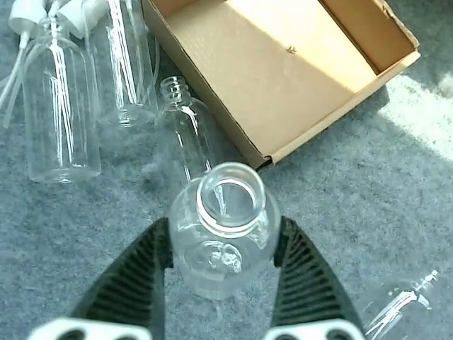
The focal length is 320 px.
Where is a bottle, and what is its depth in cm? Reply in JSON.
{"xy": [57, 74], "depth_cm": 23.9}
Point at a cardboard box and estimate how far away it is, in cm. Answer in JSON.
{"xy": [279, 67], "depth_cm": 26.7}
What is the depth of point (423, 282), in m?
0.248
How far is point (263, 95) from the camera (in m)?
0.259
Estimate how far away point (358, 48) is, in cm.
28.4
